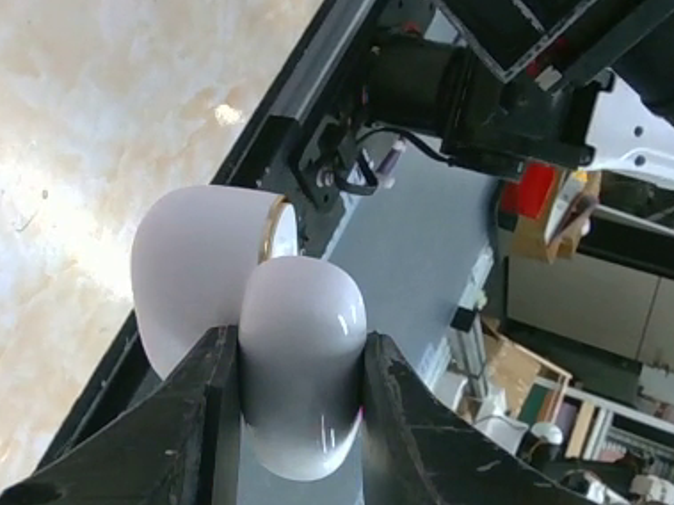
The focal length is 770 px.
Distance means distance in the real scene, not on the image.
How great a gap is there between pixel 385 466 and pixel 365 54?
44.5 centimetres

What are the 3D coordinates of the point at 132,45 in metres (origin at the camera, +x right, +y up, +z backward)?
(-0.090, 0.091, -0.332)

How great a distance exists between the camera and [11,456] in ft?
1.11

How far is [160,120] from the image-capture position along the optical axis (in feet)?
1.19

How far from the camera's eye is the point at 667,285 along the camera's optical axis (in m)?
4.72

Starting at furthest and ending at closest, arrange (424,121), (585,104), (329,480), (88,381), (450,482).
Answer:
(329,480) > (424,121) > (585,104) > (88,381) > (450,482)

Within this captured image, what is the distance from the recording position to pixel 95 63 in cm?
31.4

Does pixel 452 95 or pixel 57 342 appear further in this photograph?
pixel 452 95

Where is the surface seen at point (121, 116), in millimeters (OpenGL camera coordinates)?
(-96, 61, -338)

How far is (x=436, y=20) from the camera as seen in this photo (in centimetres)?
60.2

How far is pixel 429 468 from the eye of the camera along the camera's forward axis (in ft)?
0.27

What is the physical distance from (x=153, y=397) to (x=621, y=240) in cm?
499.2

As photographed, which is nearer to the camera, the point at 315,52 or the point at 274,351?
the point at 274,351

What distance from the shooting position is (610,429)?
3981 millimetres

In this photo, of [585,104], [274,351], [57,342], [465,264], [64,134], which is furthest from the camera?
[465,264]

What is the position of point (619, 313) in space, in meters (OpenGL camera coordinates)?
(1.768, -0.384, -4.920)

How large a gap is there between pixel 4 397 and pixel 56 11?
6.41 inches

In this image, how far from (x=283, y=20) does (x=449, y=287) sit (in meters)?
0.52

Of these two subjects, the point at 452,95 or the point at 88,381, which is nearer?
the point at 88,381

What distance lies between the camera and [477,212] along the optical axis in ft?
3.00

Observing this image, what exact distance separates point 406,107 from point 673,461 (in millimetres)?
3934

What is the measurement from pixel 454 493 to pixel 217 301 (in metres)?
0.08

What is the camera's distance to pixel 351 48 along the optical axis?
502 millimetres
